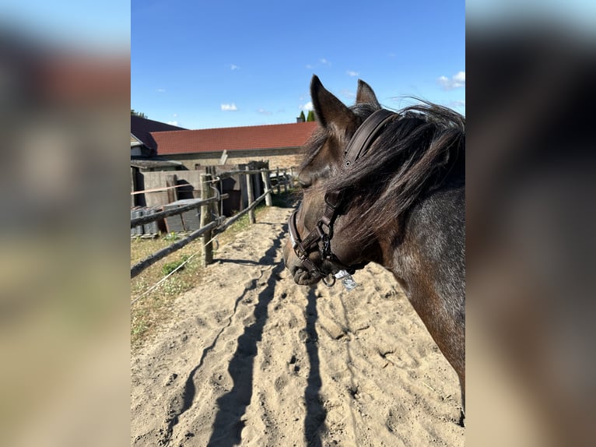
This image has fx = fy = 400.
Does the horse near (386, 206) fit in 40 centimeters of space side to side?
Nope
What does the bridle near (336, 202) measure lengthwise (centimetres)? A rough figure will do. Tell me briefly.
The object referred to as the bridle near (336, 202) is roughly 55 centimeters long.
Along the viewing direction, how far away is the bridle near (336, 202) (centimetres)? A rough figure will do. Tell me briefly.
Seen from the camera, the bridle near (336, 202) lies at a depth of 128 centimeters.
In this picture, how far from the camera is the horse near (386, 206) (centimetres)? A rough figure will do. Tell me briefly.
The range from the camera to the horse near (386, 206) is 116 centimeters.
